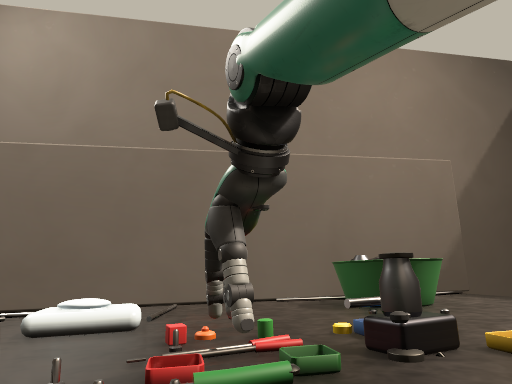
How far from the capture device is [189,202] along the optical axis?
68.44 inches

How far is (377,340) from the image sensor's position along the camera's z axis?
584mm

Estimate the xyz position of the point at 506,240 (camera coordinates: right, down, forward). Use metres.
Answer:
(1.581, 0.306, 2.310)

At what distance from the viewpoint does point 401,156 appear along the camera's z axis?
2283 mm

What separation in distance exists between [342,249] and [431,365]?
1.359 metres

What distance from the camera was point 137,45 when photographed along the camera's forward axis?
2079 mm

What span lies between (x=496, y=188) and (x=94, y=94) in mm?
2518

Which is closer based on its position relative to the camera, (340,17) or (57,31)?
(340,17)

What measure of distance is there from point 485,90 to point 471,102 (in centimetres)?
16.5

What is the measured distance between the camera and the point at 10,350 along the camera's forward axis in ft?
2.269

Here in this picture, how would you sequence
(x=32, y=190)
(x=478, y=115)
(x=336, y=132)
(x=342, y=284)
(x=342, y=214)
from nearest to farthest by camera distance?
(x=342, y=284) → (x=32, y=190) → (x=342, y=214) → (x=336, y=132) → (x=478, y=115)

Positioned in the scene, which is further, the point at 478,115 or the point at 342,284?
the point at 478,115

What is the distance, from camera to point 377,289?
4.074 ft

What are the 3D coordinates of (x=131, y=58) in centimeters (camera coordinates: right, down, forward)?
(-69.9, -75.0, 205.5)

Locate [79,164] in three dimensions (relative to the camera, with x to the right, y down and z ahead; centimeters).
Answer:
(-80.6, -12.6, 167.2)

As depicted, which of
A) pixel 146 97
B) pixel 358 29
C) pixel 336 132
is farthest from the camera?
pixel 336 132

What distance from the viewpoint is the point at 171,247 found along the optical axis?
1.677 meters

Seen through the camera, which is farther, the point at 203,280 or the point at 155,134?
the point at 155,134

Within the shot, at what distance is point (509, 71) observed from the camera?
2.624 m

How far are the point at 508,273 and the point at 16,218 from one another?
8.881 feet

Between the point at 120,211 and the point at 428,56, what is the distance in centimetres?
222.4

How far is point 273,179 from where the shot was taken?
386mm

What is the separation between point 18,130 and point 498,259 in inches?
111.43
